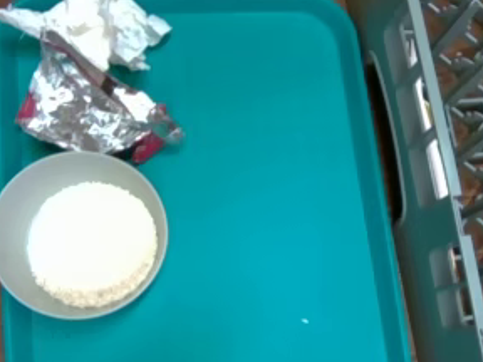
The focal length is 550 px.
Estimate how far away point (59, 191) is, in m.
0.412
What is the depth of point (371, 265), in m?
0.469
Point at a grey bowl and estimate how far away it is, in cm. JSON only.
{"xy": [69, 168], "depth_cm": 39.9}
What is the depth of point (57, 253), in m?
0.411
